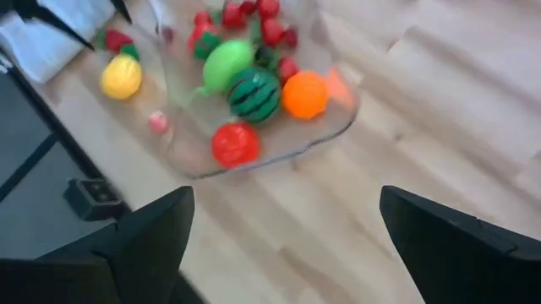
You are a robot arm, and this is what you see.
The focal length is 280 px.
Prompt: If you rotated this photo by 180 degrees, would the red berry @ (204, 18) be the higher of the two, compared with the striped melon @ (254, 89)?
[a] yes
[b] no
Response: [b] no

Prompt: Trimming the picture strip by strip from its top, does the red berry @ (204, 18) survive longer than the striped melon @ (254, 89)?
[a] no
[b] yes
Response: [a] no

